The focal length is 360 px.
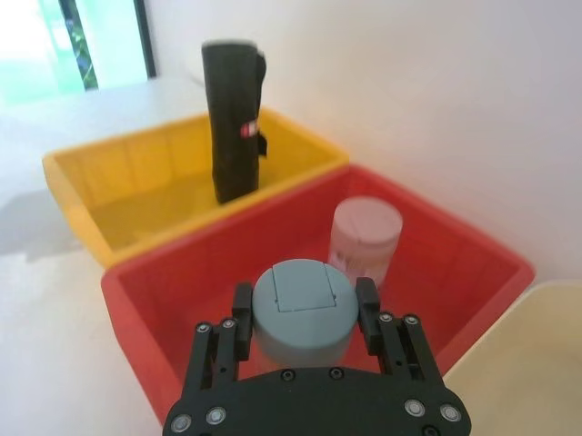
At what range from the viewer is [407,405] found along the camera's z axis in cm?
10.3

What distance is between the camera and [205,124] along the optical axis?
0.391 metres

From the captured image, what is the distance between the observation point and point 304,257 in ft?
1.068

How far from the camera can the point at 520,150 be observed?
0.280 metres

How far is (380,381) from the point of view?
0.367 feet

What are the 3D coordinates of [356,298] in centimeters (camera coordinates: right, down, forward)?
(2.9, 3.7, 16.3)

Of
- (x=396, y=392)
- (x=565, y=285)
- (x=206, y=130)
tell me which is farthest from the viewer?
(x=206, y=130)

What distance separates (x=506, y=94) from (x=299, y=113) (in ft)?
0.824

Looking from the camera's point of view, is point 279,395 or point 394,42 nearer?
point 279,395

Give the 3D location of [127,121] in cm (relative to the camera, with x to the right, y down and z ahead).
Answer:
(-24.3, -14.3, 52.4)

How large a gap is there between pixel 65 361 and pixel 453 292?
0.292 m

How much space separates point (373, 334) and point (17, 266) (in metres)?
0.312

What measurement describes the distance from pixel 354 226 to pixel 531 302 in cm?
12.0

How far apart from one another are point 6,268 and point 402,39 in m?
0.400

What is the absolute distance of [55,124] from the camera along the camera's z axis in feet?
1.644

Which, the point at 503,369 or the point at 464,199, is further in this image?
the point at 464,199

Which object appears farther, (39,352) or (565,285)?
(39,352)

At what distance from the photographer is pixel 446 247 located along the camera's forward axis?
0.910 ft

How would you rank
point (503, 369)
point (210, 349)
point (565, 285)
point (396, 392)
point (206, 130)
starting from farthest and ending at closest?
1. point (206, 130)
2. point (503, 369)
3. point (565, 285)
4. point (210, 349)
5. point (396, 392)

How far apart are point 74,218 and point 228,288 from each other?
0.126 m

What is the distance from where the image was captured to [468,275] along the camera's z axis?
27.0 cm

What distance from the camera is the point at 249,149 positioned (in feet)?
1.099

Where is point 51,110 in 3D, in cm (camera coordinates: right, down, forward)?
(-36.5, -16.4, 53.6)
